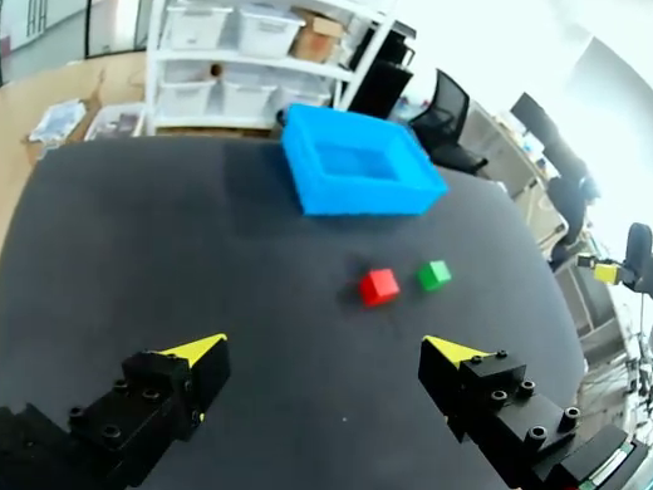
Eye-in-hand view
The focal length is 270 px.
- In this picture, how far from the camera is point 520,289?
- The z-distance from the camera to point 520,289 is 45.7 cm.
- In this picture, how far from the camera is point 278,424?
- The z-distance from the camera to point 278,424 is 19.0 cm.
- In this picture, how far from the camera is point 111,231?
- The z-distance from the camera to point 111,231 is 21.3 cm.
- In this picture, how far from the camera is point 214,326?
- The z-distance from the camera to point 214,326 is 21.7 cm.
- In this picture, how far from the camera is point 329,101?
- The z-distance from the camera to point 329,101 is 157.8 cm.
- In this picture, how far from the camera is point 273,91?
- The z-distance from the camera to point 273,91 is 129.3 cm.
